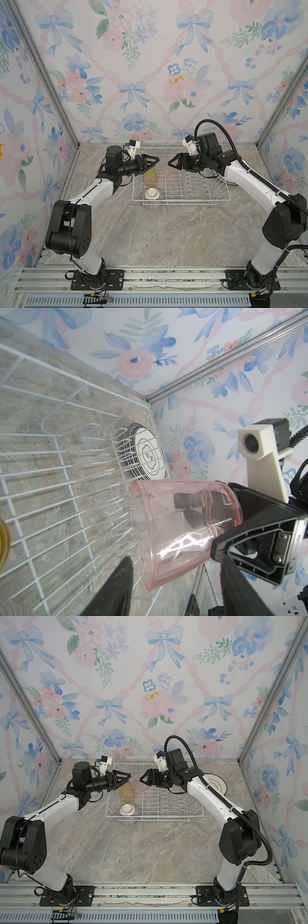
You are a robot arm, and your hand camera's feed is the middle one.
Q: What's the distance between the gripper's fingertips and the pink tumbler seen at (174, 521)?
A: 3.6 cm in a straight line.
